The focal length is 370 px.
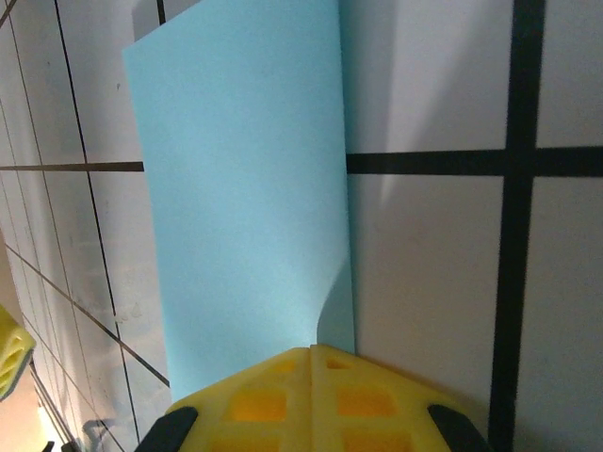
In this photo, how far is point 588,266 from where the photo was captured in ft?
0.17

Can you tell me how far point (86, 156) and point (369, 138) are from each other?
17.4 centimetres

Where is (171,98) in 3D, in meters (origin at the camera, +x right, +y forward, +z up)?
(-0.039, 0.112, 0.040)

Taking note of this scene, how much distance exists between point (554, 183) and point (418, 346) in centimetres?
3.8

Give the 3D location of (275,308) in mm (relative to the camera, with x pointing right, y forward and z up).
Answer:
(-7, 98, -21)

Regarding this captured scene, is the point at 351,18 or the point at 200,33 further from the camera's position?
the point at 200,33

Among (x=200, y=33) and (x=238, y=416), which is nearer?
(x=238, y=416)

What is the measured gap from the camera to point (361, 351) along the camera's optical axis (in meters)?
0.08

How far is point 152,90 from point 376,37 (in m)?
0.08

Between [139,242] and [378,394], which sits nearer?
[378,394]

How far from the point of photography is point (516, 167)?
0.178ft

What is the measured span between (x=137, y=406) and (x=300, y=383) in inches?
7.48

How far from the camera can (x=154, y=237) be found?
0.15m

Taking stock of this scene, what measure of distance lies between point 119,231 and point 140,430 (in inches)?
5.06

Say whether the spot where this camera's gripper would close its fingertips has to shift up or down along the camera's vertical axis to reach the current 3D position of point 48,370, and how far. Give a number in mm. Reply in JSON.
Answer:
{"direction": "down", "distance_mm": 137}

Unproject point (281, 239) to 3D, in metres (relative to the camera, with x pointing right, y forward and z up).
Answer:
(-0.005, 0.091, -0.002)

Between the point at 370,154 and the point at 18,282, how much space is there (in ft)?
1.85

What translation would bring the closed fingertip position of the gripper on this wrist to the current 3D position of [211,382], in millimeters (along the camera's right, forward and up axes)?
(-34, 39, -20)

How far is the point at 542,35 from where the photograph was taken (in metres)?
0.05

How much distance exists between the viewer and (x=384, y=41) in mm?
64

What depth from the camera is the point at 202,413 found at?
6.2 cm

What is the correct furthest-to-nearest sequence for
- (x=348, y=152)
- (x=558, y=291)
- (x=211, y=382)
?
(x=211, y=382) > (x=348, y=152) > (x=558, y=291)

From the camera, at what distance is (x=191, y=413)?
0.06 meters

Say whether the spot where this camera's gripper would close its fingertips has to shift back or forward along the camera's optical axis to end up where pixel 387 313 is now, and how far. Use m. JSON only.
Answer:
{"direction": "back", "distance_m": 0.017}

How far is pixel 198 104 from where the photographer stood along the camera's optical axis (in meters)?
0.10

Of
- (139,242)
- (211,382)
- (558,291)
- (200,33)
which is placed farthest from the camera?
(139,242)

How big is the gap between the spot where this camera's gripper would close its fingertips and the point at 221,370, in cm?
4.6
